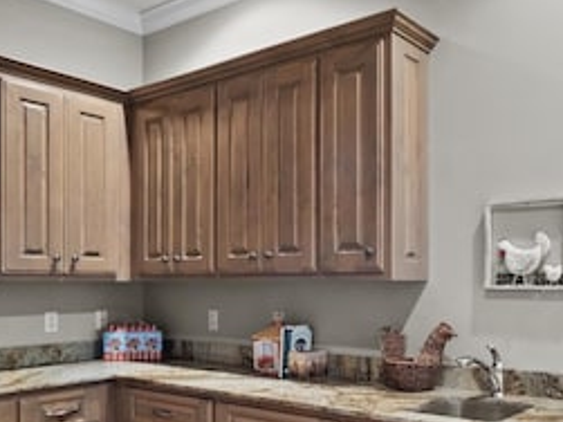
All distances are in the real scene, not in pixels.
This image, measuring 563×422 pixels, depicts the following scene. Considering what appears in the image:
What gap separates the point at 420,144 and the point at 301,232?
2.14 ft

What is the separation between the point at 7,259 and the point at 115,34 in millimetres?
1667

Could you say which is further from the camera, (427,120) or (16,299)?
(16,299)

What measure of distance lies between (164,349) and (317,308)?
1.24 m

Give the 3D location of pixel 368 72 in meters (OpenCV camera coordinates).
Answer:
(0.38, -0.56, 2.79)

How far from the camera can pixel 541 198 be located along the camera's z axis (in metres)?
2.53

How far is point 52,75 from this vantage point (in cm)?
359

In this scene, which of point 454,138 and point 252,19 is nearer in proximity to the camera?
point 454,138

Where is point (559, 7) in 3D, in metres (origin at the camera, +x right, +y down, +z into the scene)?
(1.09, -0.78, 2.58)

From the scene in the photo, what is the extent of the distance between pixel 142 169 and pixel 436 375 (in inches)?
80.4

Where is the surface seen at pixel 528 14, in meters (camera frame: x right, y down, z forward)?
(1.00, -0.78, 2.67)

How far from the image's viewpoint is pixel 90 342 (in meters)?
3.99

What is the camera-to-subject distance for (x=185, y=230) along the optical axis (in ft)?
11.7

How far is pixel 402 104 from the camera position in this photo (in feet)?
9.14

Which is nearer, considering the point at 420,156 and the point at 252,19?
the point at 420,156

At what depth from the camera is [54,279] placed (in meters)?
3.63

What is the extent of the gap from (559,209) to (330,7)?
5.16 ft

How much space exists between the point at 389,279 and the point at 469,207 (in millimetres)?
471

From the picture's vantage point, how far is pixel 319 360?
10.3 ft

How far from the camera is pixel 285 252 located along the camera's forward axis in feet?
9.97

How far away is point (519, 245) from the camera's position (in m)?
2.58
